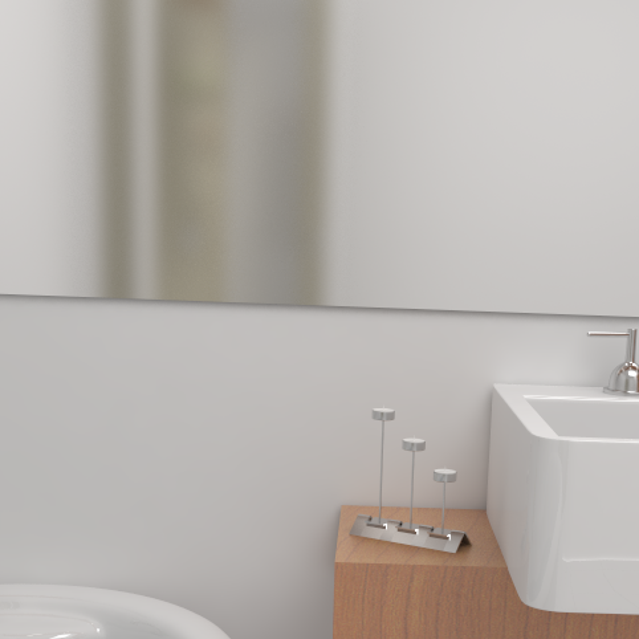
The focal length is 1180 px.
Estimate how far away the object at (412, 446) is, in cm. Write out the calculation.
Opposite edges: (391, 408), (367, 538)
Real size ≈ 19.8 cm
Size in pixels = √((391 - 367)² + (538 - 408)²) = 132 px
Distance = focal length × real size / size in pixels = 1180 × 19.8 / 132 = 177.0 cm
